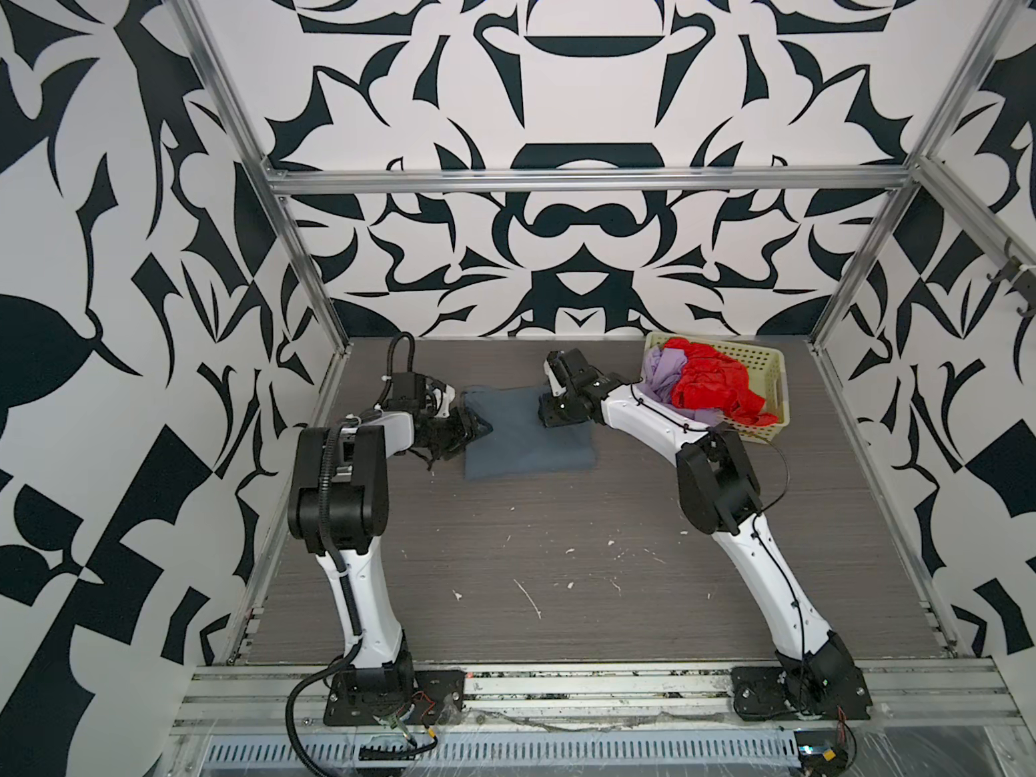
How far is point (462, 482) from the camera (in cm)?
98.8
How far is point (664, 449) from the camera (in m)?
0.712
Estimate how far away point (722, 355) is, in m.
1.138
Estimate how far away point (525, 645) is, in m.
0.804
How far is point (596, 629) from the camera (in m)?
0.819
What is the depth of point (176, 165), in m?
0.754
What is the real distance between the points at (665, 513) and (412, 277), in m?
0.752
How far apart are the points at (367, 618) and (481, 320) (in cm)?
77.1
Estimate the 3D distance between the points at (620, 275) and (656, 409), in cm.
50.1
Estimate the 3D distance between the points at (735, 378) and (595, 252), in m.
0.401
